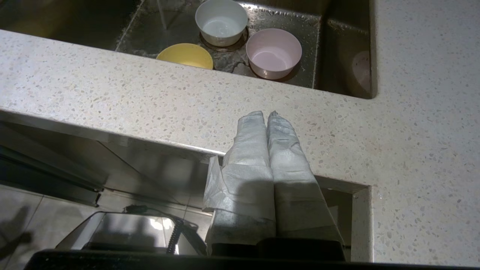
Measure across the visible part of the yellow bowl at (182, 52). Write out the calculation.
Physical span ~ 10.7 cm
Opposite edges: (164, 49), (212, 58)
Span in the image = sqrt((212 - 164)**2 + (58 - 49)**2) = 49 px
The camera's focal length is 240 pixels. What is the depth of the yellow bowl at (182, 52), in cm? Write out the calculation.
Distance = focal length * physical span / span in the image = 240 * 10.7 / 49 = 52.4 cm
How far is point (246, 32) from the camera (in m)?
0.607
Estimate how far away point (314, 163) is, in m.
0.240
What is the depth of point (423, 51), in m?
0.303
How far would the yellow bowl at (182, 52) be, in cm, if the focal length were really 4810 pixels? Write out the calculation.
Distance = focal length * physical span / span in the image = 4810 * 10.7 / 49 = 1050.3 cm
